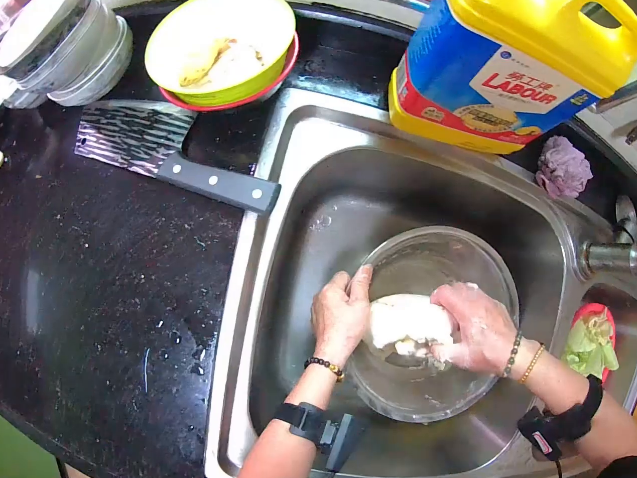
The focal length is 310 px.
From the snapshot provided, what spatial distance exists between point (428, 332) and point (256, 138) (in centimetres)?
26.8

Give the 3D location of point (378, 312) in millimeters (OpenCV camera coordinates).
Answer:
(72, 87, 358)

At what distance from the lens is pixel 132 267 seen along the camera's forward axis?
0.265 m

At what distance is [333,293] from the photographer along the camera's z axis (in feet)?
1.171

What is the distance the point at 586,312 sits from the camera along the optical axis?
1.319 feet

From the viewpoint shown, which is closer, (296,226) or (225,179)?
(225,179)

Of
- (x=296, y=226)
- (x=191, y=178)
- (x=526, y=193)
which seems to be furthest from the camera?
(x=296, y=226)

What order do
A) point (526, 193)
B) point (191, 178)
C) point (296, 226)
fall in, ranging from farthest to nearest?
point (296, 226)
point (526, 193)
point (191, 178)

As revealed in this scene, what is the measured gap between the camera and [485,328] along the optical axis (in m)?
0.265

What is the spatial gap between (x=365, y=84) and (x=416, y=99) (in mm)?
83

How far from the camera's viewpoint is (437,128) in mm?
263

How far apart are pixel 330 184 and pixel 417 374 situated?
1.133 feet

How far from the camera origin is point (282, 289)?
0.461m

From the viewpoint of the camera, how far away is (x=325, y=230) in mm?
473

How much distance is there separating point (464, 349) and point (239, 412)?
245 millimetres

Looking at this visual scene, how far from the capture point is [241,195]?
0.253 metres

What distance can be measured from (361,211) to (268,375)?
11.62 inches

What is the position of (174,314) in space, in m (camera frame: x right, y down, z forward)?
(-0.138, 0.068, 0.265)

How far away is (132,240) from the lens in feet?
0.875

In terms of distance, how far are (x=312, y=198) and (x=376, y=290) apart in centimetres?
19.4

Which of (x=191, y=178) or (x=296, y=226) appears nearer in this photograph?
(x=191, y=178)

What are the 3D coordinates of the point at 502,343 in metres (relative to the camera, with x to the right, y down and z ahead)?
(0.182, 0.097, 0.250)
